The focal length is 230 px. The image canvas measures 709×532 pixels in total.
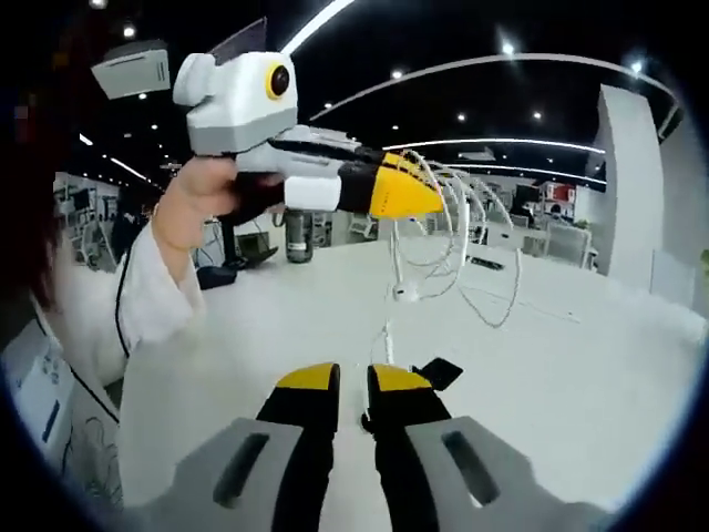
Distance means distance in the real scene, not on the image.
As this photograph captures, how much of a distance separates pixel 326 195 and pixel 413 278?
1.327ft

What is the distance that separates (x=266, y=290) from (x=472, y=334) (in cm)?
34.5

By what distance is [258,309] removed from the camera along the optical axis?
333 millimetres

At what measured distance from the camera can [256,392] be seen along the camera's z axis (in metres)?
0.17

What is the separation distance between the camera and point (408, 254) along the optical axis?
0.72 metres

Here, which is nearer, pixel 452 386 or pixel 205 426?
pixel 205 426

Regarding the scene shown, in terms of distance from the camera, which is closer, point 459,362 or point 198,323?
point 459,362

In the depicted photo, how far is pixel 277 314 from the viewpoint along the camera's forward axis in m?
0.32

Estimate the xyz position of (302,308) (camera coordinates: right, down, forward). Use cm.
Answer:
(-7.7, 6.7, 34.6)

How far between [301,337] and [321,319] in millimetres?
52

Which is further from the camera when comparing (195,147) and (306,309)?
(306,309)

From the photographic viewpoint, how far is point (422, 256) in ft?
2.31

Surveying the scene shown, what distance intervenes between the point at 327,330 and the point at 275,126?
238 mm

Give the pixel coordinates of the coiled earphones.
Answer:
(454, 238)

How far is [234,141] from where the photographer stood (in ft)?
0.35

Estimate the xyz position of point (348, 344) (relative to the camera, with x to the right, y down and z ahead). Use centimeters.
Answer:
(-0.6, 9.3, 26.2)

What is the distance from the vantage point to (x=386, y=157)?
147 millimetres

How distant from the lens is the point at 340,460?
119mm
